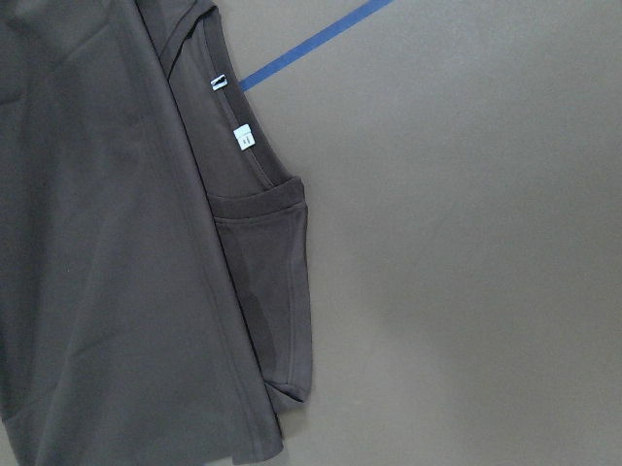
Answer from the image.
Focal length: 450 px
Q: Depth comparison between pixel (166, 42) and pixel (515, 216): which is farther? Tell me briefly.
A: Pixel (166, 42) is the more distant one.
Q: What is the depth value of pixel (362, 224) in centimetres? Tell me briefly.
A: The camera is 31.5 centimeters from pixel (362, 224).
Q: Pixel (240, 292) — depth in centimetres? Tell me briefly.
A: Close to 34.5 centimeters.
Q: how far apart pixel (463, 15) and pixel (240, 292)
In centimetres, please. Tell me briefly.
A: About 25.1 centimeters, straight-line.
Q: which is nearer, pixel (105, 299) or pixel (463, 15)
Tell me briefly.
A: Pixel (463, 15), it seems.
Q: Please tell me the depth of pixel (332, 163) as seen from the camera. In centimetres, please. Tell me briefly.
A: It's 32.6 centimeters away.
